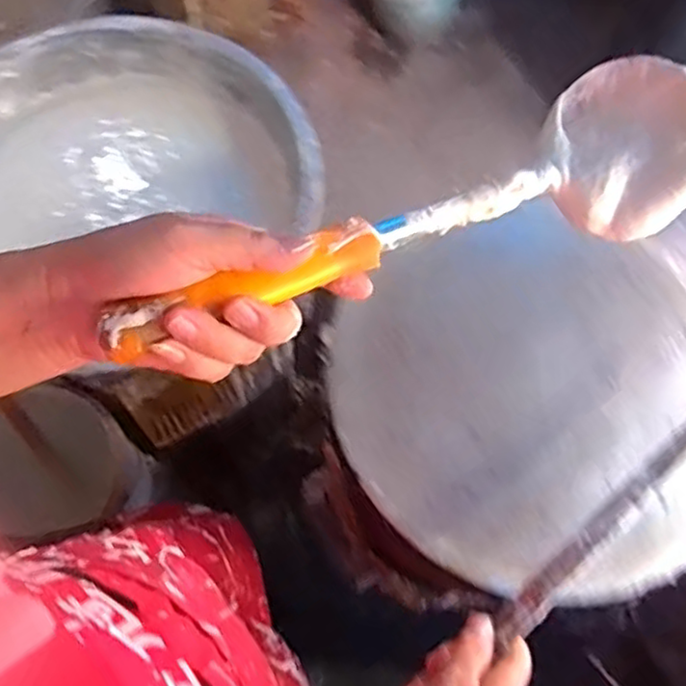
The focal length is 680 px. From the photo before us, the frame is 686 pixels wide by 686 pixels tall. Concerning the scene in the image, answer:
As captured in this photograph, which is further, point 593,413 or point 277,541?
point 277,541

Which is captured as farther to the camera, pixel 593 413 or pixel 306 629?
pixel 306 629

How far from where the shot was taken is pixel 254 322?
31.3cm

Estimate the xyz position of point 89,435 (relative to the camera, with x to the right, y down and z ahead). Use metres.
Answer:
(-0.360, 0.130, 0.971)

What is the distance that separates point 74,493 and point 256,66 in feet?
2.090

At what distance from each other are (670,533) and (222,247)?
0.445 meters

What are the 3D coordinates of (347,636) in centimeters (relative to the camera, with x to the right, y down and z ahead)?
(0.9, 55.1, 128.3)

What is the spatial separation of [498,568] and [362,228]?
0.325 metres

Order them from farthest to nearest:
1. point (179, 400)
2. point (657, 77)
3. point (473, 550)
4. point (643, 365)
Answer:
point (179, 400), point (643, 365), point (473, 550), point (657, 77)

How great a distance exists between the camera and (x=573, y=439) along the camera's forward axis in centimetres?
57.7

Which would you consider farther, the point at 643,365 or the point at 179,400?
the point at 179,400

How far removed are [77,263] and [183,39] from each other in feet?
2.358

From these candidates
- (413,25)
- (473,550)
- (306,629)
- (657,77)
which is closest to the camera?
(657,77)

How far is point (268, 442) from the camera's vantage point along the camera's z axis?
144.9cm

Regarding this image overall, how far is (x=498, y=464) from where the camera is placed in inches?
21.82

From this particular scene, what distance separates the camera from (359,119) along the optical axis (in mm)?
1838

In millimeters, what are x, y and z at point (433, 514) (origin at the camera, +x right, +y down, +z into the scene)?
(73, 138, 549)

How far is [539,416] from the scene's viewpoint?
568 mm

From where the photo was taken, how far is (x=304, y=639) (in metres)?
1.304

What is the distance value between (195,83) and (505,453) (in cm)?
70.6

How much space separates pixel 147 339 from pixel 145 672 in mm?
161

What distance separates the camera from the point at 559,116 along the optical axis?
1.399 feet

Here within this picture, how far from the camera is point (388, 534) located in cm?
71.5
